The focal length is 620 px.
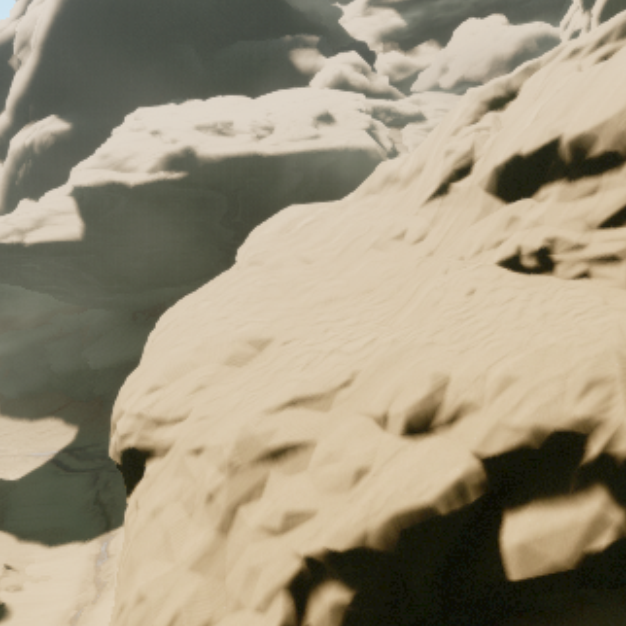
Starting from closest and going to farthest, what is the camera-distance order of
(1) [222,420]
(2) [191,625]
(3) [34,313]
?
(2) [191,625]
(1) [222,420]
(3) [34,313]

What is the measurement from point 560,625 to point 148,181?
40802 millimetres

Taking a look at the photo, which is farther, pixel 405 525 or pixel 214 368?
pixel 214 368

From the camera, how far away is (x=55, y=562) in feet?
109

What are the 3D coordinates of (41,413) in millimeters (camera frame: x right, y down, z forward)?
(-23176, 8684, 54797)

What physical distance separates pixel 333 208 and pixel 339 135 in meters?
28.7

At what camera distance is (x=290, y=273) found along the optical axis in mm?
20249

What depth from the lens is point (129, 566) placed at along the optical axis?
1335 cm

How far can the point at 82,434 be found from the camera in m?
51.1

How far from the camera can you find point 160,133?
49.5m

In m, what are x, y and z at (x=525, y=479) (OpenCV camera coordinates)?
(3.80, 2.96, 10.79)

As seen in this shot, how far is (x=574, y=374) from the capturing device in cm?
1092

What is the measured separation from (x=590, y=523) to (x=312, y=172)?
40883mm

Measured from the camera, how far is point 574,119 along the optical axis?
15.4m

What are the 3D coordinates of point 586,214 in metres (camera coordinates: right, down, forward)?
(6.56, -2.34, 14.59)

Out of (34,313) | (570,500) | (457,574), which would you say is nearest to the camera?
(570,500)

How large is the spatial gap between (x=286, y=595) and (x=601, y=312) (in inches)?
320

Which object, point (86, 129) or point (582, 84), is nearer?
point (582, 84)

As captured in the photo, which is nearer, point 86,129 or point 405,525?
point 405,525

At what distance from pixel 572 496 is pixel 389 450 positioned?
11.2ft

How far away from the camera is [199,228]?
159 ft

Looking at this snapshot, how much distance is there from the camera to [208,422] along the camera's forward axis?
14696 mm

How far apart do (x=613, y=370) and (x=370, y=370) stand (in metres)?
5.02
